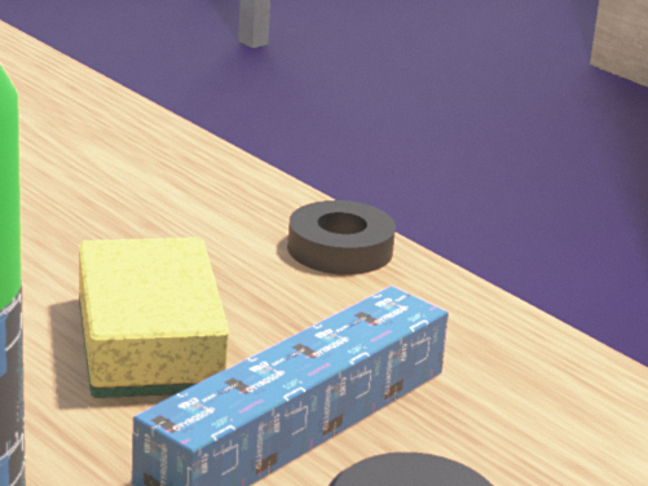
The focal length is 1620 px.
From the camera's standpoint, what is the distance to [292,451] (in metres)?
0.813

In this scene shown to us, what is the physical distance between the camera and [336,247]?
0.992m

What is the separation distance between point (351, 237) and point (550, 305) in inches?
73.98

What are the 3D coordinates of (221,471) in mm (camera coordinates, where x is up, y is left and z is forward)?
(-109, 49, 771)

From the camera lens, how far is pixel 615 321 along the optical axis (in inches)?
110.49

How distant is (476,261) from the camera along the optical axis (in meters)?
2.974

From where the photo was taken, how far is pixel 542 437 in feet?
2.794

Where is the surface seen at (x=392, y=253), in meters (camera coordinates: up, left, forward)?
(-0.007, -0.043, 1.022)

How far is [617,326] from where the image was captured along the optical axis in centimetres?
279.1

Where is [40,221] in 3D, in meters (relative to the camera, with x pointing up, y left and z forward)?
(0.014, 0.182, 1.038)

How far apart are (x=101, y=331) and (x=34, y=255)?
0.556 ft

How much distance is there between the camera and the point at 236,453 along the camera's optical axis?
77.5cm

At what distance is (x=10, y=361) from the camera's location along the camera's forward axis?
0.640 metres

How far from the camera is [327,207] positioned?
104.1 centimetres
